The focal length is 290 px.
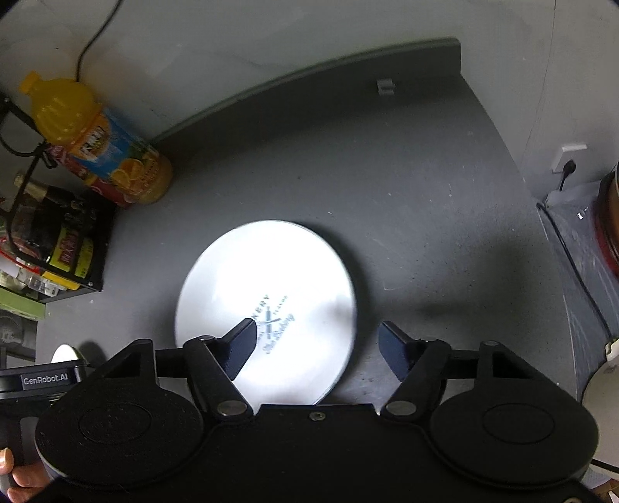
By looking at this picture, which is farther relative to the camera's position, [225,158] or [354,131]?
[225,158]

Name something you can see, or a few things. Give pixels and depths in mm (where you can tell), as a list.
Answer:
- black rack (57, 240)
- wall socket (566, 158)
- orange juice bottle (108, 146): 266 mm

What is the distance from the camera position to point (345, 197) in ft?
0.89

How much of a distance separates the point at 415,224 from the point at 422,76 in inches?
7.92

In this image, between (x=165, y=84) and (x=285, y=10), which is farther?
(x=165, y=84)

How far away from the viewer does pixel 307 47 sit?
266mm

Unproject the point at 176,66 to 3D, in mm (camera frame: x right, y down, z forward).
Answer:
(-175, -231, 262)

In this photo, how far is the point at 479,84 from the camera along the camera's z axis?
305 millimetres

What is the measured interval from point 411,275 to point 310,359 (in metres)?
0.11

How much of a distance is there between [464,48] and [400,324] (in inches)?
13.16

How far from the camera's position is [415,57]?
26.4 centimetres

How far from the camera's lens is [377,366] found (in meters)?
0.21

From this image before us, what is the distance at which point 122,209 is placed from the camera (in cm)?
40.9

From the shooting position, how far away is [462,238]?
0.733 ft

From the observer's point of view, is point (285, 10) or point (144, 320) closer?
point (285, 10)

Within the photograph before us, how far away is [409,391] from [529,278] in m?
0.20

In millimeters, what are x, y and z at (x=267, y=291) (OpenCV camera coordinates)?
(-47, 33, 257)

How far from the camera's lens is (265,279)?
0.26 m
